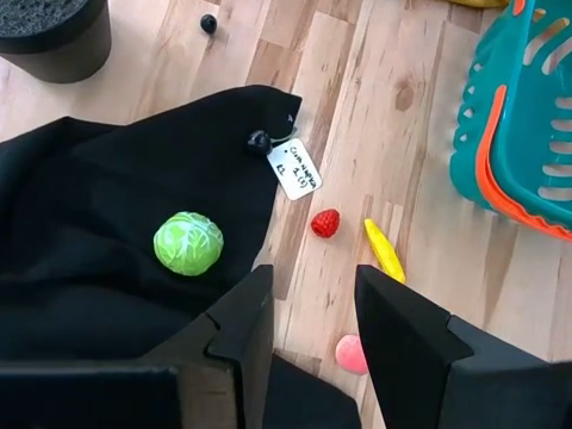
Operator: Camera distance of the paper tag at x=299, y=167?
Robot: Roughly 35.3 cm.
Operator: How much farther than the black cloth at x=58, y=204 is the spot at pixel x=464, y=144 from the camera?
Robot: Roughly 5.8 cm.
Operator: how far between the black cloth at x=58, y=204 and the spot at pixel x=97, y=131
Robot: Roughly 6.6 cm.
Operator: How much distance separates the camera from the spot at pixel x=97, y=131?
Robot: Roughly 31.4 cm.
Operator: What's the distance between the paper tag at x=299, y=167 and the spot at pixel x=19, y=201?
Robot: Roughly 22.2 cm.
